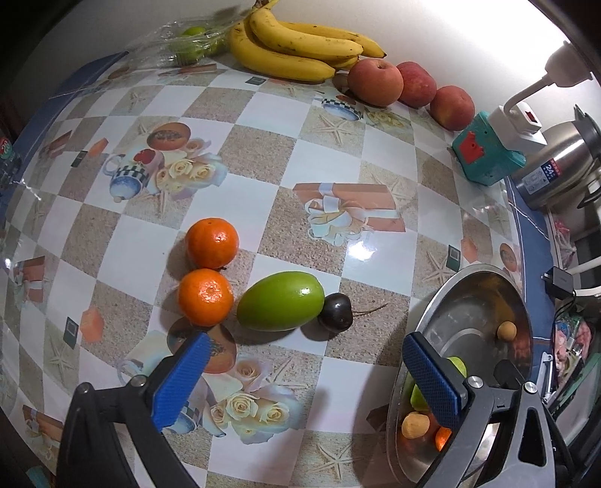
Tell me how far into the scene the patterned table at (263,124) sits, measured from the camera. About 8.0 inches.
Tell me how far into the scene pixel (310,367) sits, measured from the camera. About 6.2 inches.
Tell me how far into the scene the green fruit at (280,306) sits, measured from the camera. About 5.2 inches.
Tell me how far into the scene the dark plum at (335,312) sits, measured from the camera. About 5.9 inches.
